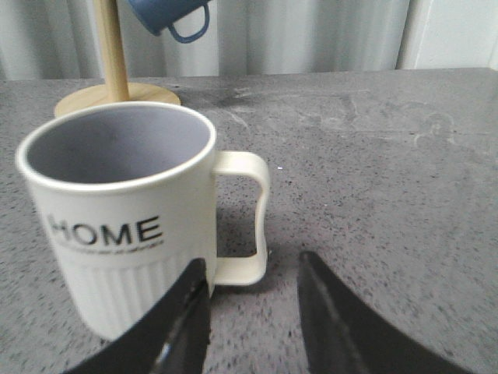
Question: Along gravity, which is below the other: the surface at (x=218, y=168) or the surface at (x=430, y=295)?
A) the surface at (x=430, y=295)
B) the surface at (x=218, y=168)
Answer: A)

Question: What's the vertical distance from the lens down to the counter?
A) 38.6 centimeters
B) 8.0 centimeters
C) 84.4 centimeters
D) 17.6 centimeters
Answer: D)

